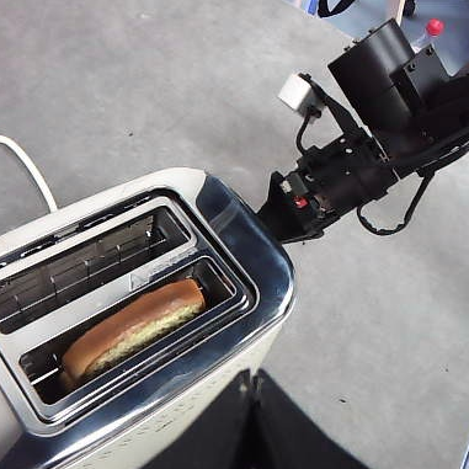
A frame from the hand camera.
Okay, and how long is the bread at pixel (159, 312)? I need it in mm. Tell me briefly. The longest visible dimension of the bread at pixel (159, 312) is 101 mm.
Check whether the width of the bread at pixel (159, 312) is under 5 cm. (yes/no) yes
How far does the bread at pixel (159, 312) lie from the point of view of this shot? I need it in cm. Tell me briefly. The range from the camera to the bread at pixel (159, 312) is 37.1 cm.
